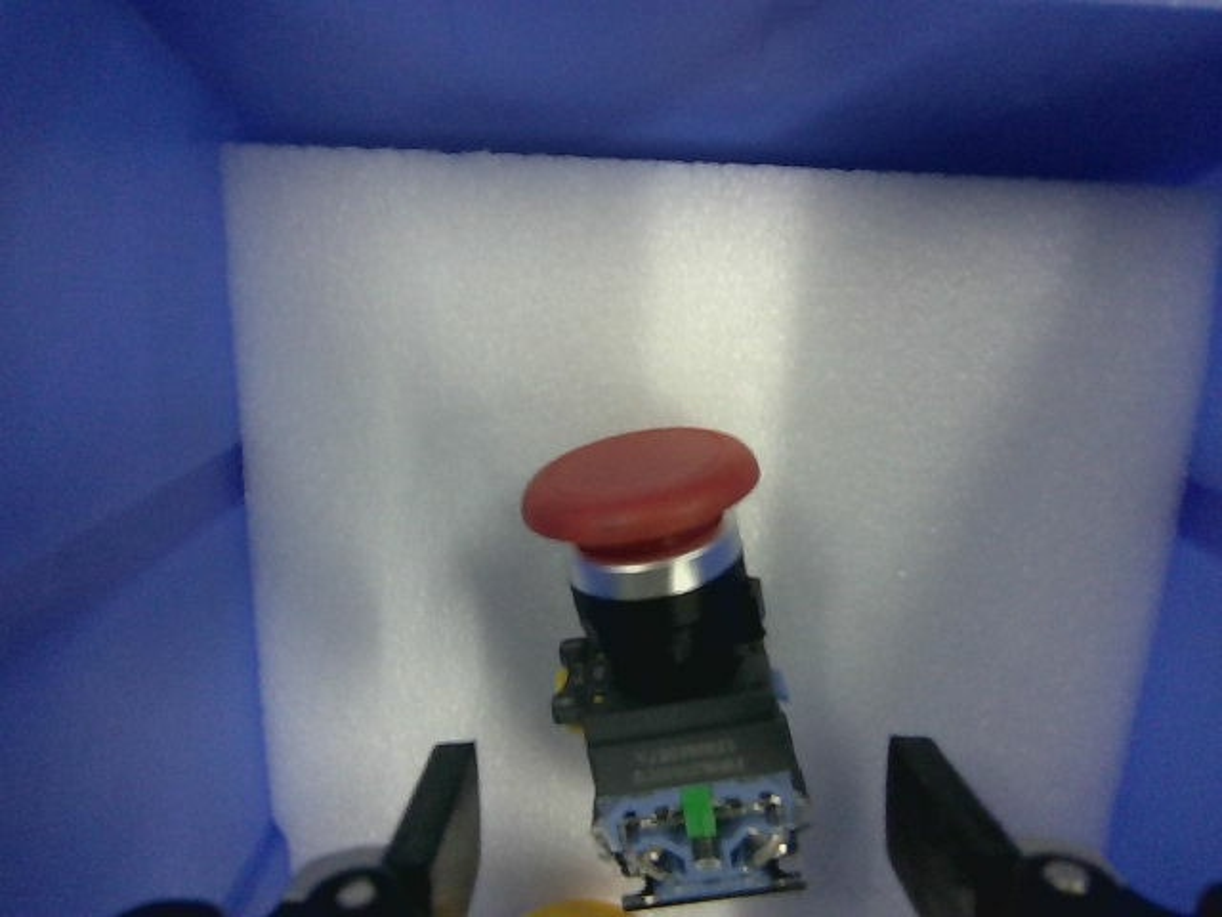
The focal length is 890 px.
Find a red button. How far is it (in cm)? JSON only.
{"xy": [642, 495], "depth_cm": 13.8}
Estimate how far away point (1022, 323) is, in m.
0.161
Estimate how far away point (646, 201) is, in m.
0.156
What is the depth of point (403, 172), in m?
0.155
